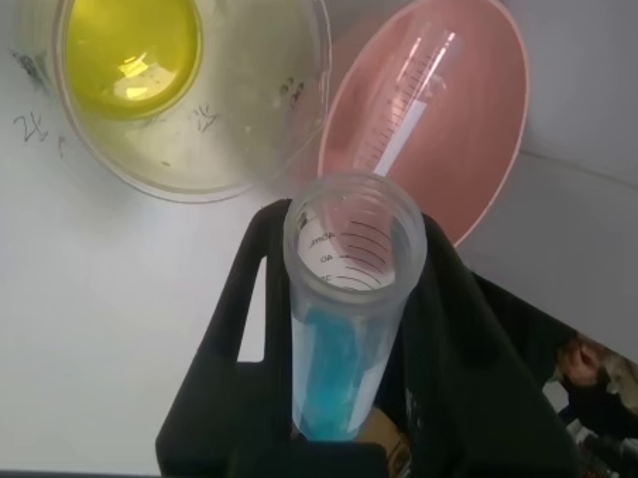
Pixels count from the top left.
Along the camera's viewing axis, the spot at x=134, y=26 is 0.20 m out.
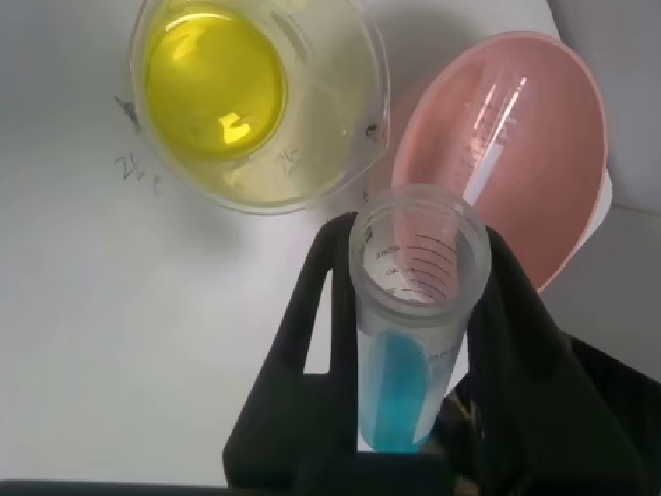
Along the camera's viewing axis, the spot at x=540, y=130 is 0.27 m out.
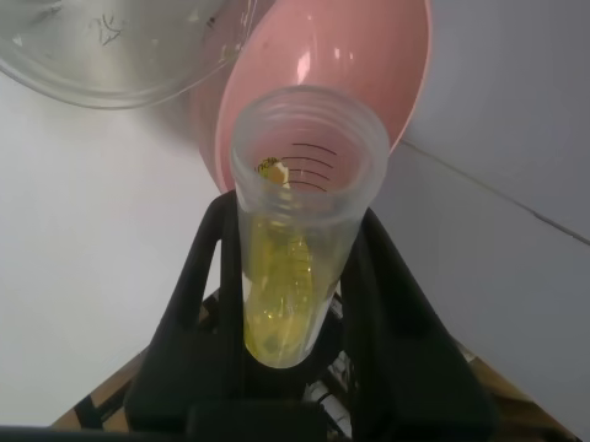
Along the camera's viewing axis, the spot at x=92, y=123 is 0.20 m out.
